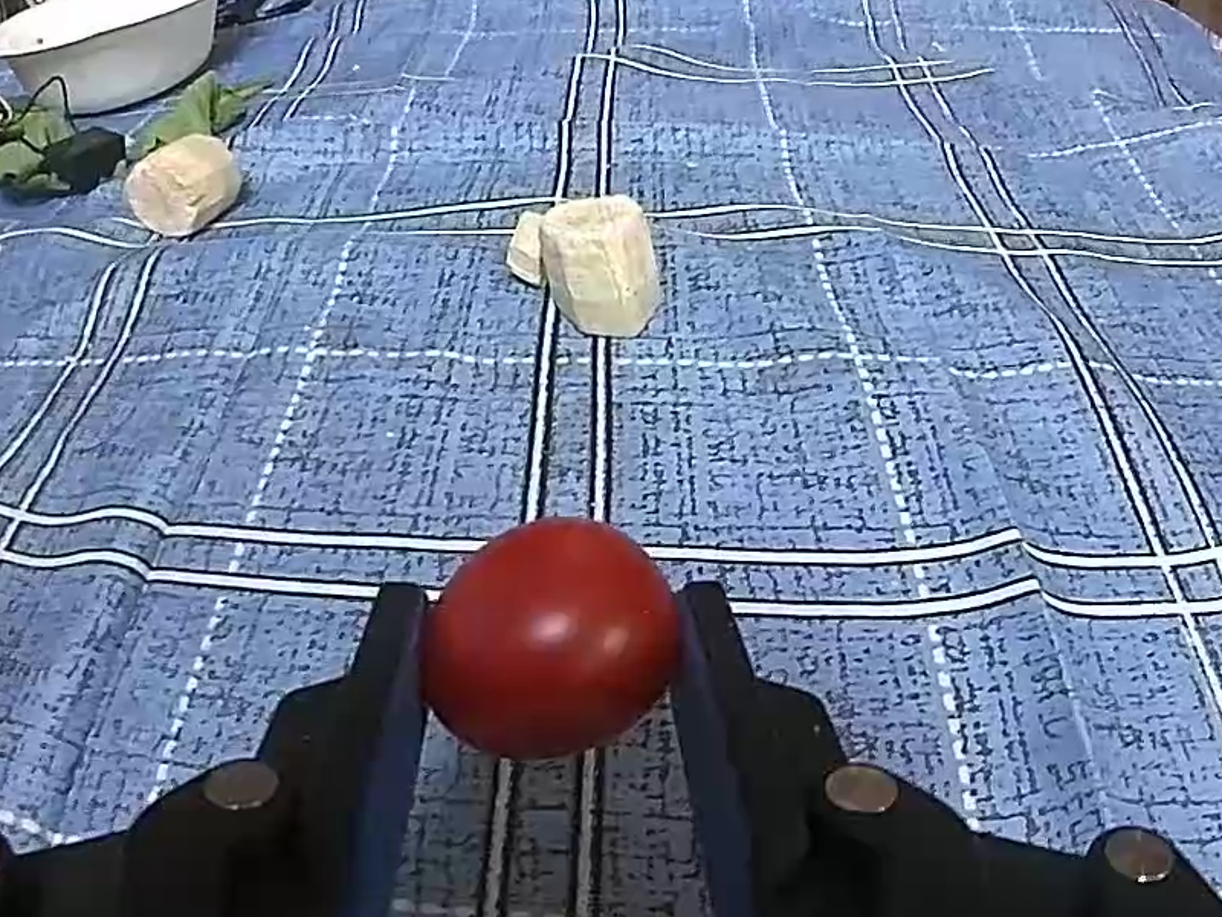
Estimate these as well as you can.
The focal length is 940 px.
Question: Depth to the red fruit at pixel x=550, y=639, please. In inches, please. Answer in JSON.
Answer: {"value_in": 3.8}

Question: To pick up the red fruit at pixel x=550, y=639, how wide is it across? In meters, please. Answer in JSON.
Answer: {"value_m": 0.030}

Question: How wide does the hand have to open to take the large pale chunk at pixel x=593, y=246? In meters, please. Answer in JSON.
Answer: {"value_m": 0.030}

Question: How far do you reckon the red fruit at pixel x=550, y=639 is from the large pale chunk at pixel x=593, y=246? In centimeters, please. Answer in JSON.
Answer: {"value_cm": 15.8}

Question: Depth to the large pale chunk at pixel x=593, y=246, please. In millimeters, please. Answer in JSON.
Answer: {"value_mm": 243}

